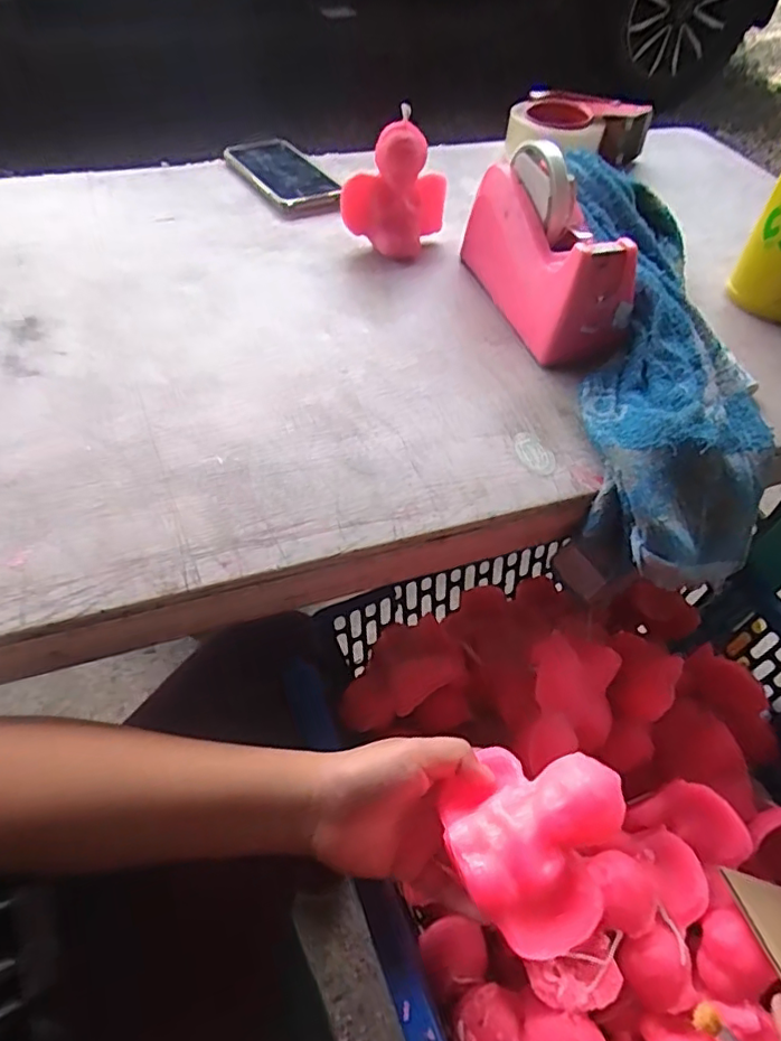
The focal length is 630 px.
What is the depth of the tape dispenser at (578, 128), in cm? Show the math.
Endpoints: (507, 120), (647, 135)
Real size: about 17.9 cm
Size in pixels = sqrt((647 - 507)^2 + (135 - 120)^2) = 141 px
Distance = focal length * real size / size in pixels = 630 * 17.9 / 141 = 80.0 cm
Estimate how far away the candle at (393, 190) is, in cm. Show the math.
Endpoints: (422, 133), (350, 232)
Real size: about 11.8 cm
Size in pixels = sqrt((422 - 350)^2 + (232 - 133)^2) = 122 px
Distance = focal length * real size / size in pixels = 630 * 11.8 / 122 = 60.9 cm
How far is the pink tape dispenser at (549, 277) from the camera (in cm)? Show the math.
Endpoints: (487, 169), (617, 344)
Real size: about 18.5 cm
Size in pixels = sqrt((617 - 487)^2 + (344 - 169)^2) = 218 px
Distance = focal length * real size / size in pixels = 630 * 18.5 / 218 = 53.5 cm
